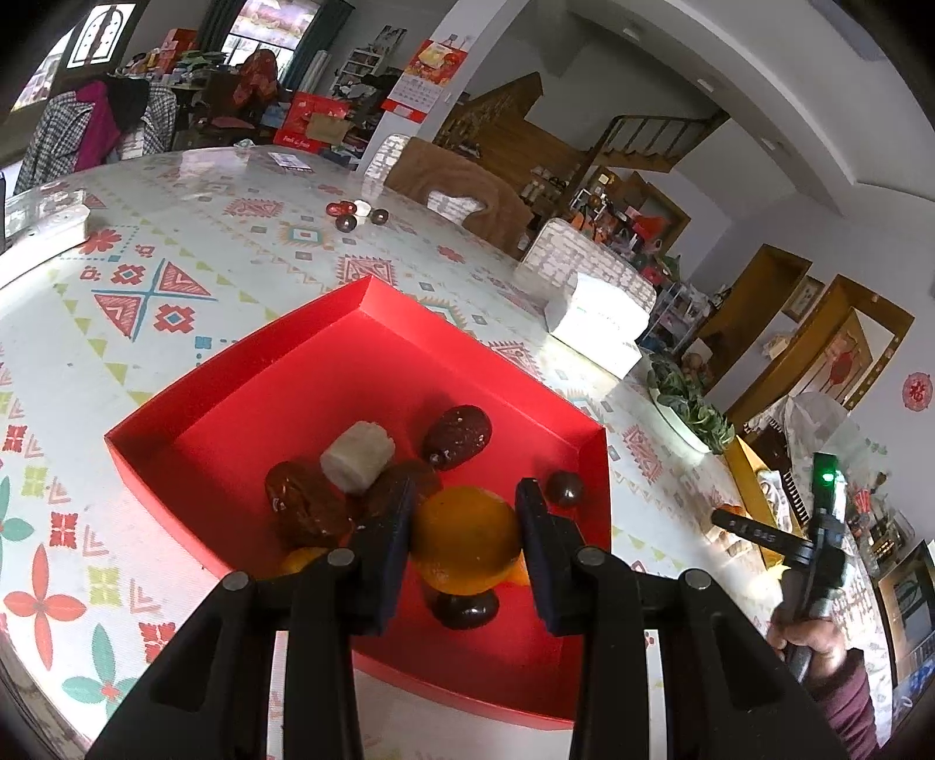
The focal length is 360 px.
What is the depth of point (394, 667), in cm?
8.9
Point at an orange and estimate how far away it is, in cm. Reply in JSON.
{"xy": [466, 542], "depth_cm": 9.3}
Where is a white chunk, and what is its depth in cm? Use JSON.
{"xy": [352, 463], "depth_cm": 15.4}
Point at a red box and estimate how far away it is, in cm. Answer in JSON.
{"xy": [362, 352], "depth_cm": 24.9}
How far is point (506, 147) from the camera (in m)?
3.235
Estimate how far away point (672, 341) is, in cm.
358.0
